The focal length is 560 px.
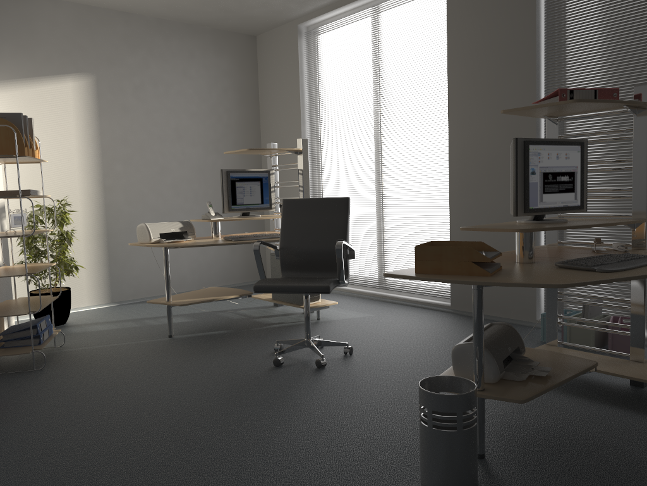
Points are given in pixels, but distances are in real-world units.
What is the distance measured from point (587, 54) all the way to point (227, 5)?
347cm

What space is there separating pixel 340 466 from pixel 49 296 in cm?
291

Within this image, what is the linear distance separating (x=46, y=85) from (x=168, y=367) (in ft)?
10.7

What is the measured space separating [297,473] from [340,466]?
0.18 m

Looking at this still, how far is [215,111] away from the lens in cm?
645

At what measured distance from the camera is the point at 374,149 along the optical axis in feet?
18.2

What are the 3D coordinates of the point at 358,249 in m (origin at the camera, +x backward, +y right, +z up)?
(-5.83, 0.36, -0.06)

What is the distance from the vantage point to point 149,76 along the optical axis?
5925mm

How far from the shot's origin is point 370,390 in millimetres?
3058

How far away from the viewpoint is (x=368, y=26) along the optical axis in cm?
550

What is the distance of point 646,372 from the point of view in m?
2.78

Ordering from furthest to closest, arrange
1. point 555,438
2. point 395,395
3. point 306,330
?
point 306,330
point 395,395
point 555,438

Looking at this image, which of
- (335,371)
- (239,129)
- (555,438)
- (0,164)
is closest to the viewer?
(555,438)

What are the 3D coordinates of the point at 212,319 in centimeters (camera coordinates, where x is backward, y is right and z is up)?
(-496, -98, -67)

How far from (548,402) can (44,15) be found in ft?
17.5

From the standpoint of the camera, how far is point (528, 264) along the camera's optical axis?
247cm

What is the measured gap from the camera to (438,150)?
16.7 ft

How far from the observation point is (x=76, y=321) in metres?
5.05

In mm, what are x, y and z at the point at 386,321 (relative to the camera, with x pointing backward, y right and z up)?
(-4641, 521, -652)

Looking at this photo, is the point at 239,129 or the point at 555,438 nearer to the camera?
the point at 555,438

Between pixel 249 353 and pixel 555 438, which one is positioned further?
pixel 249 353

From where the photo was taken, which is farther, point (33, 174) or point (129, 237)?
point (129, 237)

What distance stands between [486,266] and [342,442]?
0.97 metres
